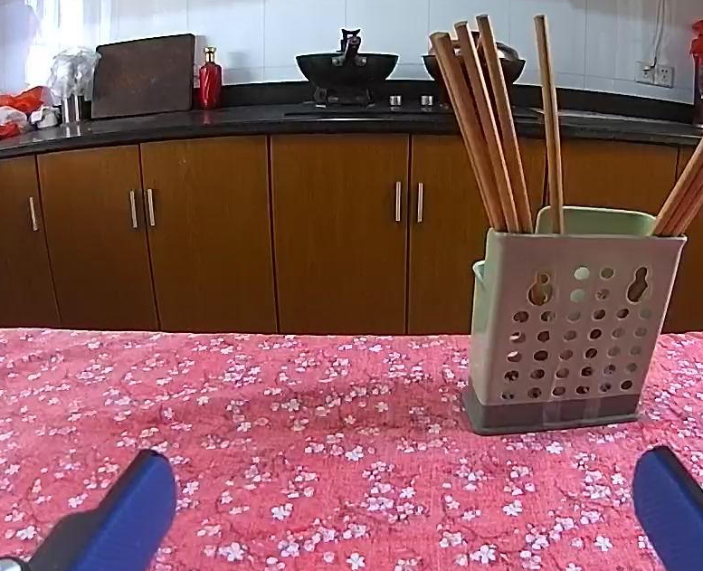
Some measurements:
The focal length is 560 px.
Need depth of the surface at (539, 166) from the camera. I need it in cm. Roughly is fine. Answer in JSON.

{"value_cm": 145}

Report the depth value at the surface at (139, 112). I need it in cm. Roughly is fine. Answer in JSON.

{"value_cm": 192}

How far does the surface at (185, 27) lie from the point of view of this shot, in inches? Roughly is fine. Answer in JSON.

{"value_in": 75}

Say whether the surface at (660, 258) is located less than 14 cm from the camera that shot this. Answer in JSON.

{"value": false}

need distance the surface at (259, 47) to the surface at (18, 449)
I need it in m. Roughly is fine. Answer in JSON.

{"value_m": 1.87}

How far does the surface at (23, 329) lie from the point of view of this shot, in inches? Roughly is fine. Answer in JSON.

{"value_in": 20}

